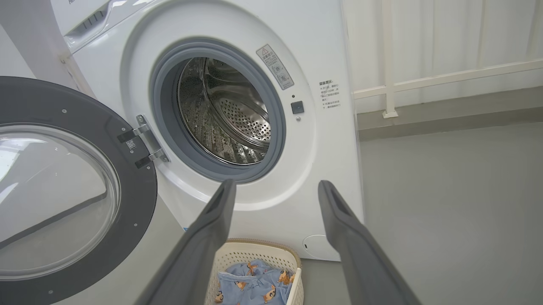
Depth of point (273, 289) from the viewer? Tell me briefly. Measured from the camera, point (273, 289) is 46.8 cm away.
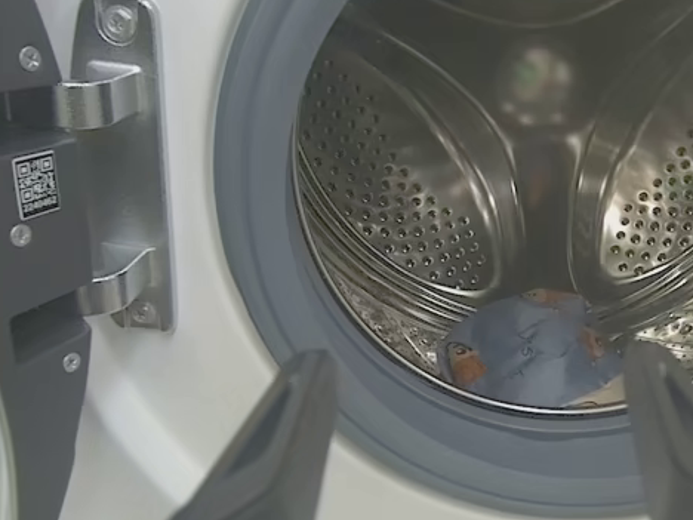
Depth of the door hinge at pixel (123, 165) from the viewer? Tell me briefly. Measured from the camera, the door hinge at pixel (123, 165) is 28.9 cm away.
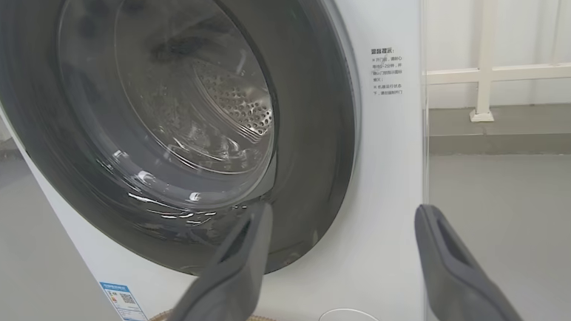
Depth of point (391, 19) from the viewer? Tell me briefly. Measured from the camera, point (391, 19) is 30.7 cm away.
